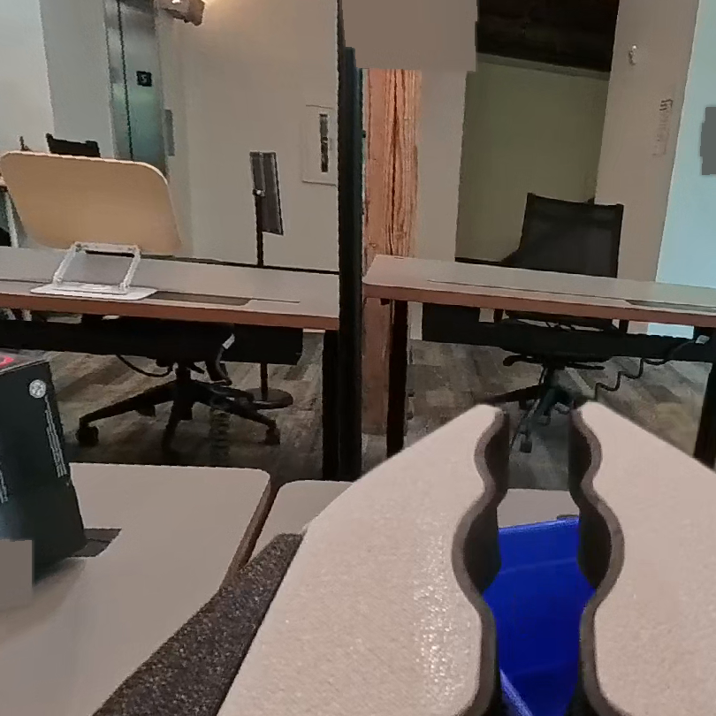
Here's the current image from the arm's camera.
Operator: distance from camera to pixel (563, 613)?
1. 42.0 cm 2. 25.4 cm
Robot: 1
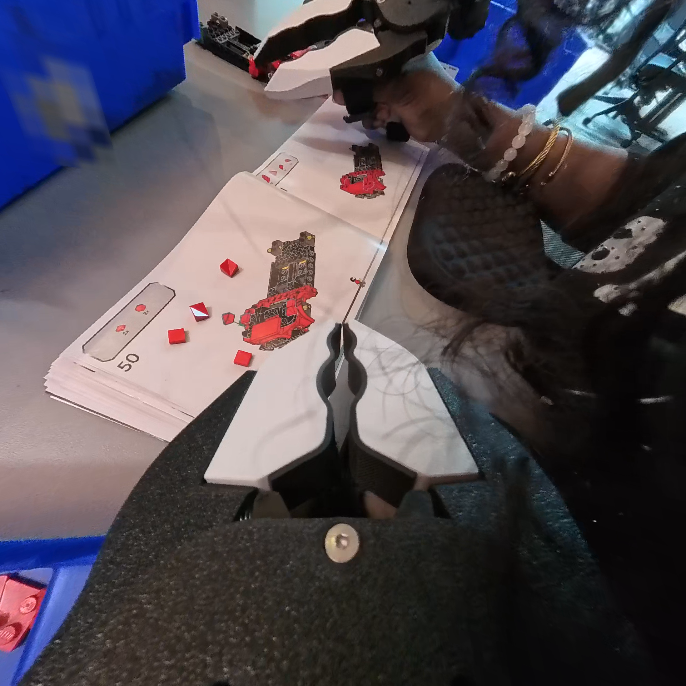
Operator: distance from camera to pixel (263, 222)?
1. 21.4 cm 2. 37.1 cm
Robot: 1
